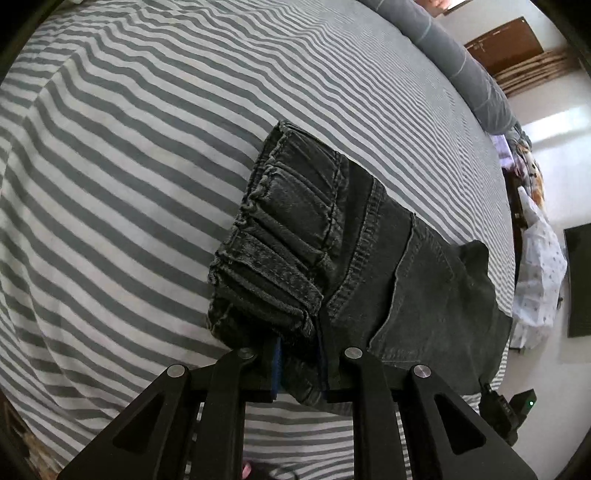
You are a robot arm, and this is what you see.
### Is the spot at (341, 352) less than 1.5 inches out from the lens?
no

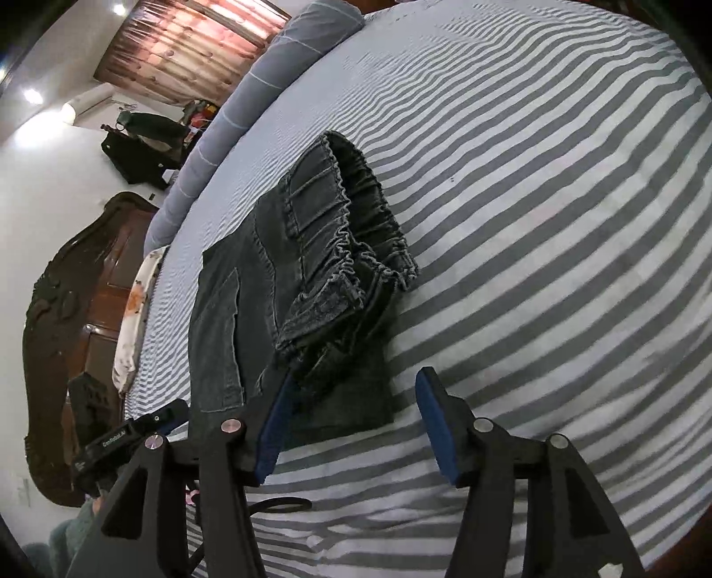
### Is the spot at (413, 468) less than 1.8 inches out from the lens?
no

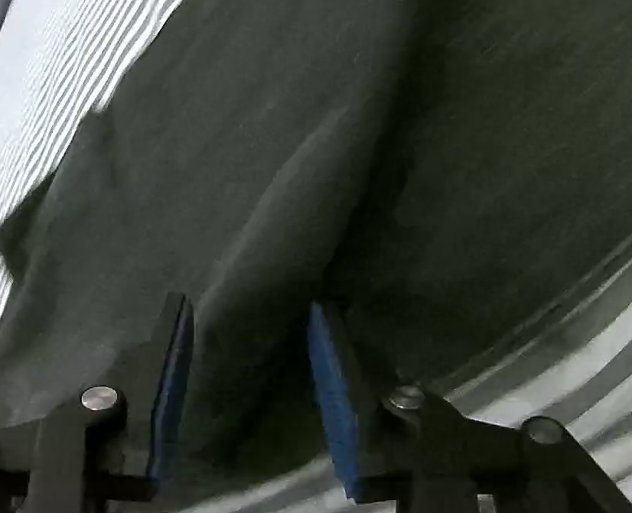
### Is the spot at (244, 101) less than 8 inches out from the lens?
yes

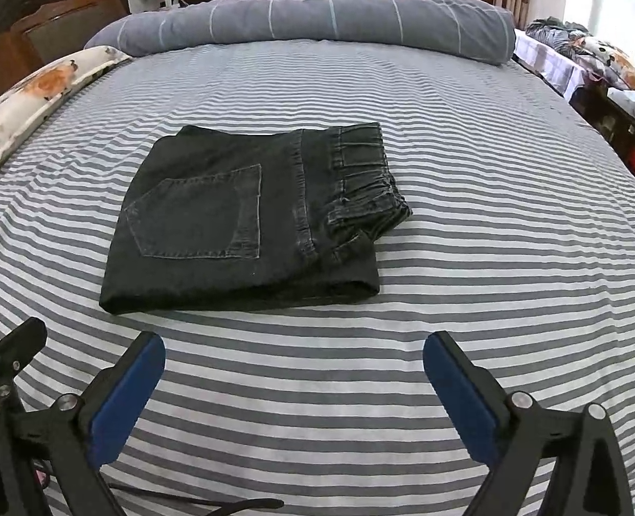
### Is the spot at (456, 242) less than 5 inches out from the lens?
no

